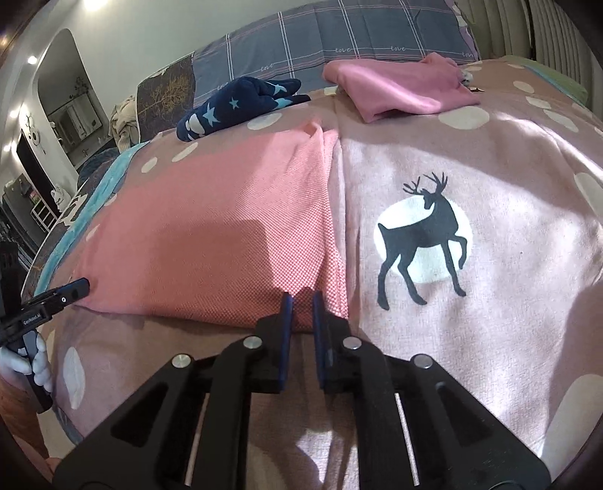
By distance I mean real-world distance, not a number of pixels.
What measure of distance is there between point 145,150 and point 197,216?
0.74m

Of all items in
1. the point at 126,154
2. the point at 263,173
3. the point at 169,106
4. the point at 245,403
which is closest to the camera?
the point at 245,403

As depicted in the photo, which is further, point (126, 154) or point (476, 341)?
point (126, 154)

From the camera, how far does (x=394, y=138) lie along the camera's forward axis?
211 millimetres

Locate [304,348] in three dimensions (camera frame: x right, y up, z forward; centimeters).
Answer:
(0.1, -5.3, 10.4)

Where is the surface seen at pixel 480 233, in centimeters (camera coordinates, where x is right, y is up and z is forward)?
(11.4, 0.4, 11.6)

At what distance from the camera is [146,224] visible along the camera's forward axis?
24.6 cm

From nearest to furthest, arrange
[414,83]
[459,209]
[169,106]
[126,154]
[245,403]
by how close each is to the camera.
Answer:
1. [245,403]
2. [459,209]
3. [414,83]
4. [126,154]
5. [169,106]

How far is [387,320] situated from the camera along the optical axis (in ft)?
0.34

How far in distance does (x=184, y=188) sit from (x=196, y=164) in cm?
7.1

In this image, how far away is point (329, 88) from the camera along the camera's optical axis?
29.18 inches

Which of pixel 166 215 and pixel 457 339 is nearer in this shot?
pixel 457 339

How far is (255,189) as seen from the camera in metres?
0.20

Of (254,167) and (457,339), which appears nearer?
(457,339)

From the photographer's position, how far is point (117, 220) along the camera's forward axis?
0.30 metres

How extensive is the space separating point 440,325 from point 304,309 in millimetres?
70

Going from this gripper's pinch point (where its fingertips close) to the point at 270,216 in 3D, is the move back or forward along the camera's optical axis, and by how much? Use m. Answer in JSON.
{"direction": "forward", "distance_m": 0.035}

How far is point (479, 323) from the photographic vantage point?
0.09m

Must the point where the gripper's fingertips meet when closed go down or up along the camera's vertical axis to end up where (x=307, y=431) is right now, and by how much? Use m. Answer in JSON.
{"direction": "down", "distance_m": 0.047}

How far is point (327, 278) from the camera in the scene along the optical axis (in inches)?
4.79

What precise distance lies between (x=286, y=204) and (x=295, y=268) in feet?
0.19

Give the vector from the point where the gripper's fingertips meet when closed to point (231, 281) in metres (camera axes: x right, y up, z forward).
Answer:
(-0.044, 0.011, 0.006)

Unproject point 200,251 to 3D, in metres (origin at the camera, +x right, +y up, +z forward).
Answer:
(-0.078, -0.010, 0.166)

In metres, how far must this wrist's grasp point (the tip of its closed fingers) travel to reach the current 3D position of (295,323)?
0.02

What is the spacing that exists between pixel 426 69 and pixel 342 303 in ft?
1.24

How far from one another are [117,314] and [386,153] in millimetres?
294

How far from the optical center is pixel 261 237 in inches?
6.00
